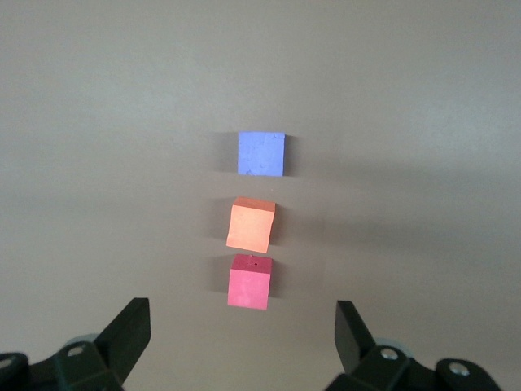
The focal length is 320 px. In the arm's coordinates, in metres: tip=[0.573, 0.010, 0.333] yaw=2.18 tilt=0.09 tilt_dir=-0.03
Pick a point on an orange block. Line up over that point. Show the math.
Orange block: pixel (252, 215)
Spot straight below the gripper: (266, 211)
Error right in the picture: about -0.020 m
Error up in the picture: about -0.006 m
Picture right, in the arm's axes = (cos(yaw), sin(yaw)) = (cos(2.18), sin(2.18)) = (-0.572, 0.820)
Picture up, in the arm's axes = (-sin(yaw), cos(yaw)) = (-0.820, -0.572)
Move = error right * picture right + error up * picture up = -0.020 * (-0.572, 0.820) + (-0.006) * (-0.820, -0.572) = (0.016, -0.013) m
Target = tip + move = (0.573, 0.010) + (0.016, -0.013) = (0.589, -0.003) m
Distance to move = sqrt(0.016^2 + (-0.013)^2) = 0.021 m
Lined up to begin with (within 0.02 m)? 0.021 >= 0.02, so no
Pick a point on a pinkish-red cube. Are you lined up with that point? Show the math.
Pinkish-red cube: pixel (250, 273)
Spot straight below the gripper: (266, 211)
Error right in the picture: about -0.026 m
Error up in the picture: about -0.093 m
Picture right, in the arm's axes = (cos(yaw), sin(yaw)) = (cos(2.18), sin(2.18)) = (-0.572, 0.820)
Picture up, in the arm's axes = (-sin(yaw), cos(yaw)) = (-0.820, -0.572)
Move = error right * picture right + error up * picture up = -0.026 * (-0.572, 0.820) + (-0.093) * (-0.820, -0.572) = (0.091, 0.032) m
Target = tip + move = (0.573, 0.010) + (0.091, 0.032) = (0.664, 0.042) m
Distance to move = sqrt(0.091^2 + 0.032^2) = 0.096 m
Lined up (within 0.02 m)? 0.096 >= 0.02, so no
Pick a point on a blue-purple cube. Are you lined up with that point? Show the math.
Blue-purple cube: pixel (261, 148)
Spot straight below the gripper: (266, 211)
Error right in the picture: about -0.005 m
Error up in the picture: about 0.087 m
Picture right, in the arm's axes = (cos(yaw), sin(yaw)) = (cos(2.18), sin(2.18)) = (-0.572, 0.820)
Picture up, in the arm's axes = (-sin(yaw), cos(yaw)) = (-0.820, -0.572)
Move = error right * picture right + error up * picture up = -0.005 * (-0.572, 0.820) + 0.087 * (-0.820, -0.572) = (-0.068, -0.054) m
Target = tip + move = (0.573, 0.010) + (-0.068, -0.054) = (0.505, -0.044) m
Distance to move = sqrt((-0.068)^2 + (-0.054)^2) = 0.087 m
Lined up (within 0.02 m)? 0.087 >= 0.02, so no
